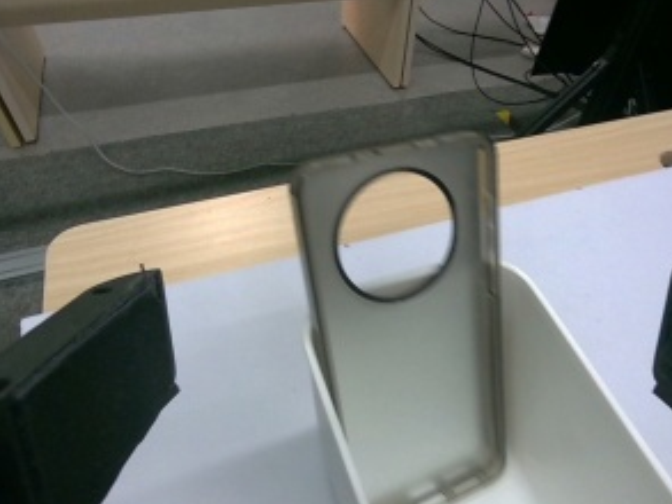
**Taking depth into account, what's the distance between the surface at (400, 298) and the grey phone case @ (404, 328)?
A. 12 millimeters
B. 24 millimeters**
A.

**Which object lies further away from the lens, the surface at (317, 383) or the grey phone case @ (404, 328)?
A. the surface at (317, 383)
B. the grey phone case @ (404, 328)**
B.

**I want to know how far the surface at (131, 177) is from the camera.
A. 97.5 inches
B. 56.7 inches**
B.

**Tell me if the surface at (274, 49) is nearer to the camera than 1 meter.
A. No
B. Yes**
A.

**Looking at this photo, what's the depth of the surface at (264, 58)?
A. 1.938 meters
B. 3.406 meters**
A.

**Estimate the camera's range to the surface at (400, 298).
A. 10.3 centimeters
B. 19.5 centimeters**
B.

